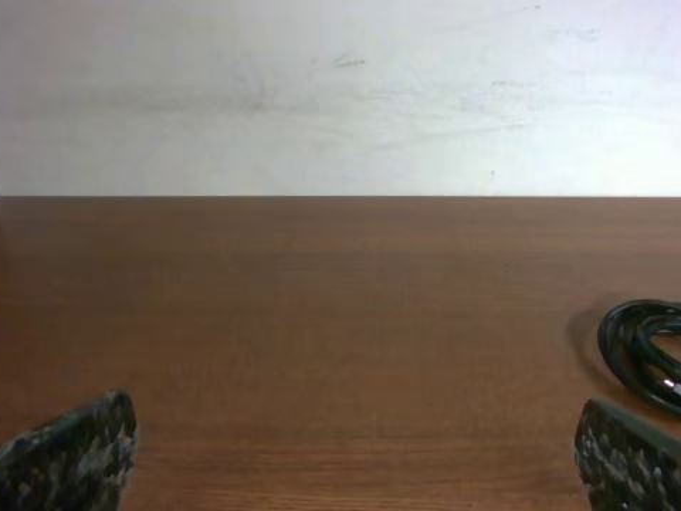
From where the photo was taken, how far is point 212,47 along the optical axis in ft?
1.819

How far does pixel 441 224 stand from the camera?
1.779 feet

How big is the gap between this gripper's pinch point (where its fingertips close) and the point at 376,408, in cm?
22.9

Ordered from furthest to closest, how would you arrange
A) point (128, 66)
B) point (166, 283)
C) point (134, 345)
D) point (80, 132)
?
point (80, 132)
point (128, 66)
point (166, 283)
point (134, 345)

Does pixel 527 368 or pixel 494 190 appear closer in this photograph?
pixel 527 368

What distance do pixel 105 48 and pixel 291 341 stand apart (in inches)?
17.40

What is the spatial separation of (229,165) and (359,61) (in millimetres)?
218

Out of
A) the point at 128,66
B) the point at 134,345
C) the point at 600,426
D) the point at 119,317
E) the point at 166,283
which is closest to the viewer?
the point at 600,426

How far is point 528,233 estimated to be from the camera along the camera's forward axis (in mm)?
516

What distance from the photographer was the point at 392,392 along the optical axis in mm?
324

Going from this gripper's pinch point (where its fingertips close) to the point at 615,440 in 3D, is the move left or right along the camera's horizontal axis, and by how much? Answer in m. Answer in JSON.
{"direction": "right", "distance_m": 0.046}

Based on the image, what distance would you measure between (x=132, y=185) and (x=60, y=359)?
342 millimetres

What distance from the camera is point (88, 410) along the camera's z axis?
0.266ft

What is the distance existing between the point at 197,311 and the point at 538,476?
0.298 m

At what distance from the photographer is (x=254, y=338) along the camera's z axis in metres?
0.382

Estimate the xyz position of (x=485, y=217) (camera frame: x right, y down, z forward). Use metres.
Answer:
(0.178, -0.046, 0.553)

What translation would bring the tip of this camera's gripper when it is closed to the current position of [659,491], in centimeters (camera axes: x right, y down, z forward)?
(4.6, 0.4, -2.5)

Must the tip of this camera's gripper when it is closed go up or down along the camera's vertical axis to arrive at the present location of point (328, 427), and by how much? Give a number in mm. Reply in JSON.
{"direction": "down", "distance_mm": 78}

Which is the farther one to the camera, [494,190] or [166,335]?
[494,190]

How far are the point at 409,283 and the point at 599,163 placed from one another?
0.340m

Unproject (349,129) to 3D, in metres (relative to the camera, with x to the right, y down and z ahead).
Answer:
(0.013, -0.160, 0.588)

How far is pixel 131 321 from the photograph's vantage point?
1.341 ft

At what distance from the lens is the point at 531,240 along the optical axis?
0.500 meters

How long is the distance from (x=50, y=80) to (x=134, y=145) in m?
0.119

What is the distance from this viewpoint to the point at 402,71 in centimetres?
54.9

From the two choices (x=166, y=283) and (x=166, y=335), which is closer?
(x=166, y=335)

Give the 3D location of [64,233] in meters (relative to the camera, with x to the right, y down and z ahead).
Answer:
(-0.327, -0.026, 0.564)
